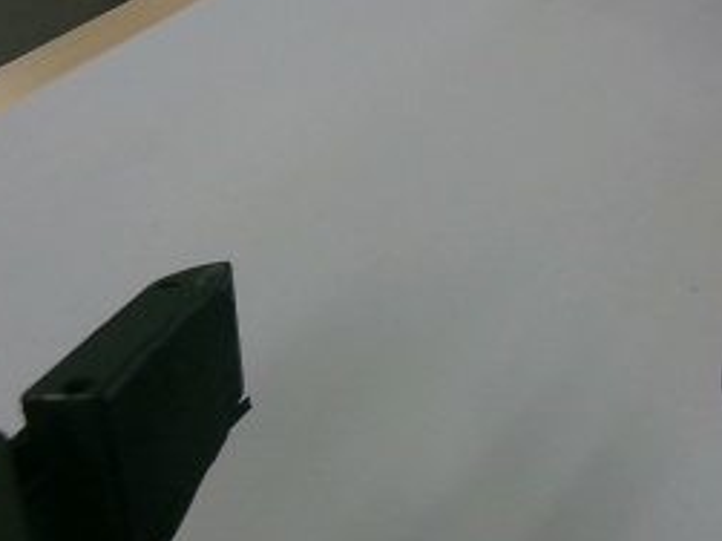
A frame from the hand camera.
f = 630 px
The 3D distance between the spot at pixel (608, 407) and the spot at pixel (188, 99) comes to 0.269 m.
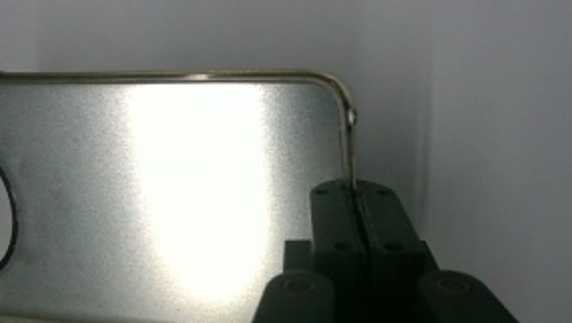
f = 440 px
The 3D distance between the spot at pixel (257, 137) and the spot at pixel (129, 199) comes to 0.039 m.
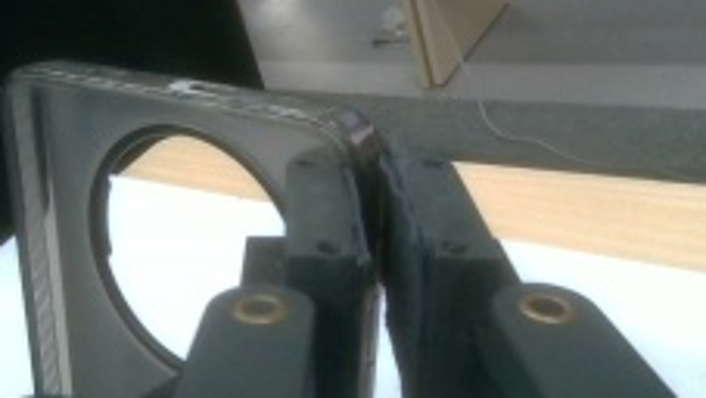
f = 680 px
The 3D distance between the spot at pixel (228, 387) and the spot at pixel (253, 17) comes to 2.915 m.
